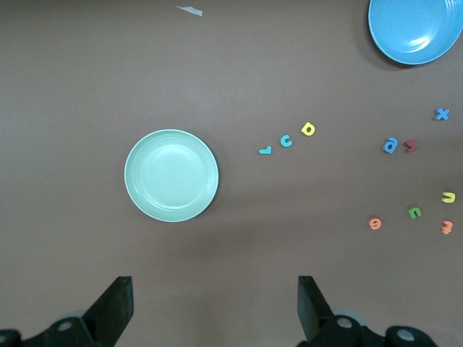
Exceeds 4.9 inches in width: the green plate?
Yes
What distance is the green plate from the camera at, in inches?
By my estimate, the green plate is 24.0 inches from the camera.
